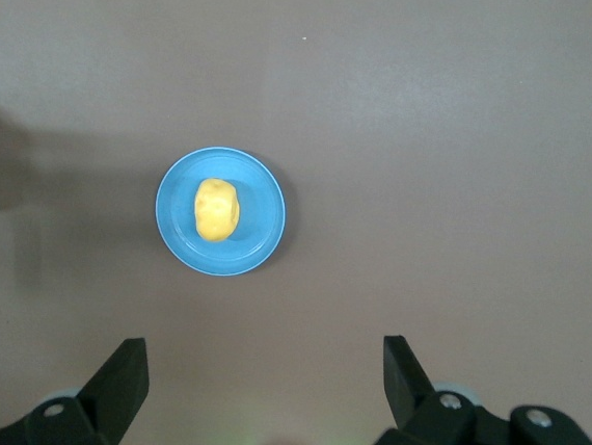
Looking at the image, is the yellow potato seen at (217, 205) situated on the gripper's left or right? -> Left, no doubt.
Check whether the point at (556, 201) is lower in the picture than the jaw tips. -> No.
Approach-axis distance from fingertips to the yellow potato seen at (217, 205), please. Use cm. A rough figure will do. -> Around 40 centimetres forward.
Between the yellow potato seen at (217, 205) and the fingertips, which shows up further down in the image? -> The fingertips are further down in the image.
